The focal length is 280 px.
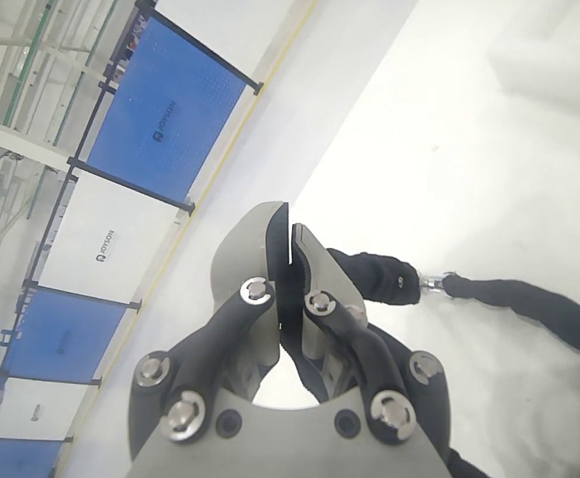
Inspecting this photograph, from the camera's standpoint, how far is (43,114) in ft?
11.13

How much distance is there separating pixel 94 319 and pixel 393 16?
13.485 ft

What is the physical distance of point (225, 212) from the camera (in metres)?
2.39

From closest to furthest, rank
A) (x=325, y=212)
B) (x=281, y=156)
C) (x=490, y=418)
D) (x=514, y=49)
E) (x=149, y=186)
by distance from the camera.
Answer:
(x=490, y=418) → (x=514, y=49) → (x=325, y=212) → (x=281, y=156) → (x=149, y=186)

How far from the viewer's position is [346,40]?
1.81 m

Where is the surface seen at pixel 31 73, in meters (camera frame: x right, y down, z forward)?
(-3.168, -2.011, 3.160)

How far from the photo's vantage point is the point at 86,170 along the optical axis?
2525 millimetres

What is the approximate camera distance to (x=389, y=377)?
0.07 metres

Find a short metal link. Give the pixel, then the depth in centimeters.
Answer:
[433,285], 23.9 centimeters

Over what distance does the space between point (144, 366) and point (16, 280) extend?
5.07 metres

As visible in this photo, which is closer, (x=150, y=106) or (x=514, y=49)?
(x=514, y=49)

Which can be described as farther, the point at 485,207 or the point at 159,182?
the point at 159,182

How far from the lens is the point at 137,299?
11.413 feet

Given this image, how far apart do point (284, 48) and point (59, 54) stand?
2.82 m

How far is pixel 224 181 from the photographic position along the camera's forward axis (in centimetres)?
269.1

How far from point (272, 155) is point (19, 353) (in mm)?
3731

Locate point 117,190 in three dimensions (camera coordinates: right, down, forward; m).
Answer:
(-1.696, -0.475, 2.728)

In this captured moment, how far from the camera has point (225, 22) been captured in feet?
7.78
